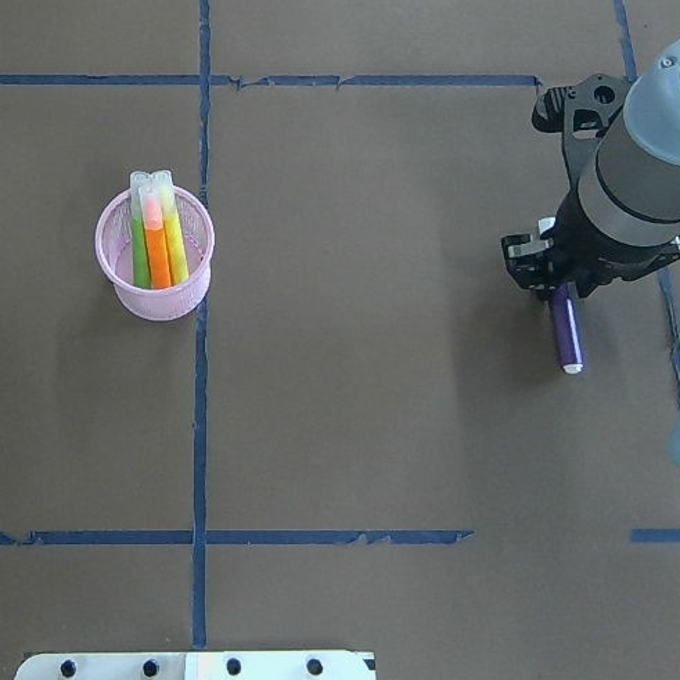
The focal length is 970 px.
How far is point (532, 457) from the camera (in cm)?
78.3
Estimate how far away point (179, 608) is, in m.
0.74
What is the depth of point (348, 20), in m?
0.93
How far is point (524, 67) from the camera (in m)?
0.90
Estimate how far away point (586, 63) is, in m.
0.91
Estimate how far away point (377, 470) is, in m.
0.78
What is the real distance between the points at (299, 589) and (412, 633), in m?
0.09
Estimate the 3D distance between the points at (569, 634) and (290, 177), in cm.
42.4
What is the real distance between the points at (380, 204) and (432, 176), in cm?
5.5
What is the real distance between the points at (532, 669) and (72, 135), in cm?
57.3
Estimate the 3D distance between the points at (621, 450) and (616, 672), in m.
0.16
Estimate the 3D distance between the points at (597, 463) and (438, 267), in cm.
20.0
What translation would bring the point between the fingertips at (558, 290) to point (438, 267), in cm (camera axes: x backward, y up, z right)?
-1.4, 1.8, -10.0
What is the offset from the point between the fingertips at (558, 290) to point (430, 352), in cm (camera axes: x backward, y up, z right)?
1.4, -5.1, -11.3
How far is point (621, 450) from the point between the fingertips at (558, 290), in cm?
13.7
